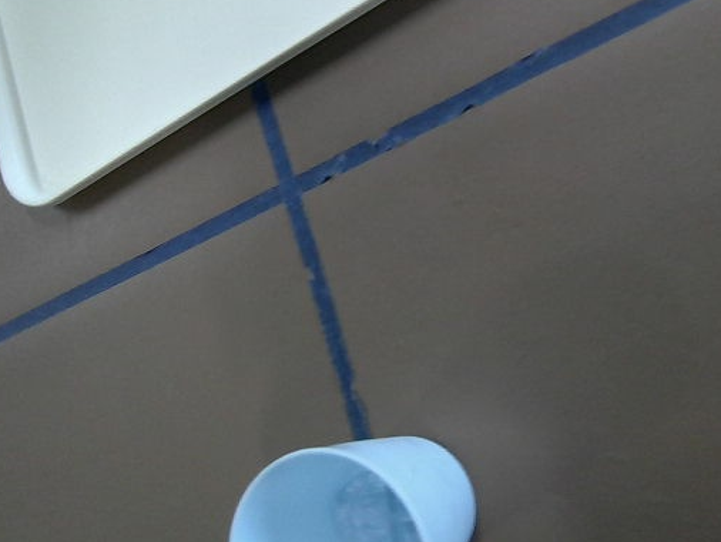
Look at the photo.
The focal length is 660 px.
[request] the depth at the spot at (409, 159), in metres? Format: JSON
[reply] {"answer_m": 0.305}
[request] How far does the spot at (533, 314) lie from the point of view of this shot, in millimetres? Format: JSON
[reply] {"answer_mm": 277}
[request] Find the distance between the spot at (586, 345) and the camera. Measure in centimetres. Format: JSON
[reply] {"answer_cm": 26.7}
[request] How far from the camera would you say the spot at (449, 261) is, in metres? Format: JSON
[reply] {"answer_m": 0.294}
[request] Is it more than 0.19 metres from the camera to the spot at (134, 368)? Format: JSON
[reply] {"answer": true}
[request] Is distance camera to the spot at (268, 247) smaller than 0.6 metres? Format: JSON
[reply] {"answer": true}
